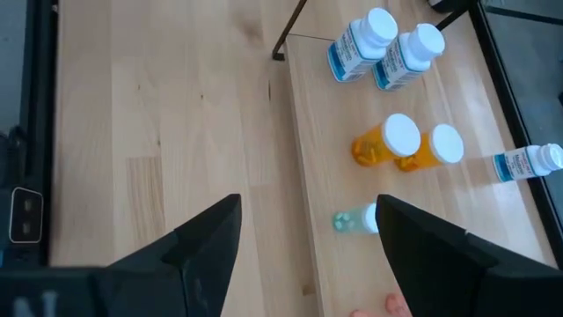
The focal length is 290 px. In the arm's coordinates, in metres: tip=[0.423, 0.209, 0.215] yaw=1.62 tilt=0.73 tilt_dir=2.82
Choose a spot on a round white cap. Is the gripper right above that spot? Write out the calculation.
Round white cap: pixel (427, 43)
Going straight down, the gripper lands at: (226, 233)
Error right in the image ≈ 0.194 m
Error up in the image ≈ 0.203 m
Image right, in the arm's axes = (cos(yaw), sin(yaw)) = (cos(1.62), sin(1.62)) = (-0.049, 0.999)
Image up, in the arm's axes = (-sin(yaw), cos(yaw)) = (-0.999, -0.049)
Move = error right × image right + error up × image up = 0.194 × (-0.049, 0.999) + 0.203 × (-0.999, -0.049) = (-0.212, 0.184) m
Target = tip + move = (0.423, 0.209) + (-0.212, 0.184) = (0.211, 0.393) m
Length of the move = √((-0.212)² + 0.184²) = 0.281 m
Lined up (within 0.02 m)? 0.281 ≥ 0.02, so no
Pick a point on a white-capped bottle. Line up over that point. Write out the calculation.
White-capped bottle: pixel (356, 51)
Going straight down, the gripper lands at: (226, 233)
Error right in the image ≈ 0.121 m
Error up in the image ≈ 0.194 m
Image right, in the arm's axes = (cos(yaw), sin(yaw)) = (cos(1.62), sin(1.62)) = (-0.049, 0.999)
Image up, in the arm's axes = (-sin(yaw), cos(yaw)) = (-0.999, -0.049)
Move = error right × image right + error up × image up = 0.121 × (-0.049, 0.999) + 0.194 × (-0.999, -0.049) = (-0.200, 0.111) m
Target = tip + move = (0.423, 0.209) + (-0.200, 0.111) = (0.223, 0.320) m
Length of the move = √((-0.200)² + 0.111²) = 0.229 m
Lined up to begin with (within 0.02 m)? 0.229 ≥ 0.02, so no
